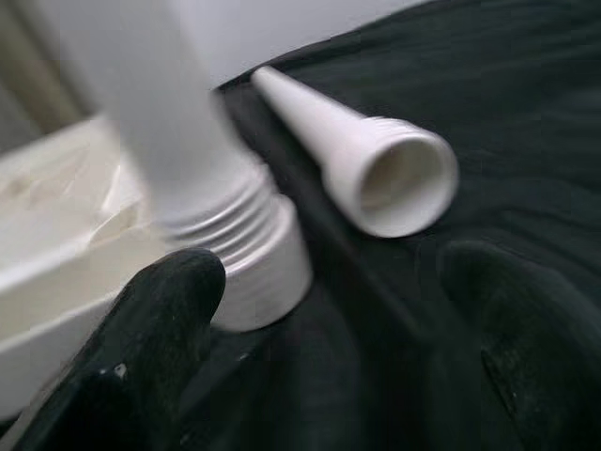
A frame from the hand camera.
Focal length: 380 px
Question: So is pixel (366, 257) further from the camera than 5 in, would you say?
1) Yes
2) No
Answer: 1

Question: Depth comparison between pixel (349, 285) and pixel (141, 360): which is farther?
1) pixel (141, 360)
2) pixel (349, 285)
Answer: 2

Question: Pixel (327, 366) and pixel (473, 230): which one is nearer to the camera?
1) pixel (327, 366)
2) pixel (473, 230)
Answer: 1

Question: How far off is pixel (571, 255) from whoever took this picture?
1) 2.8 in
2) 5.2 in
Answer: 2

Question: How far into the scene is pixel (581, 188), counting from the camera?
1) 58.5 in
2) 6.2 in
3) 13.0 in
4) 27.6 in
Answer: 2

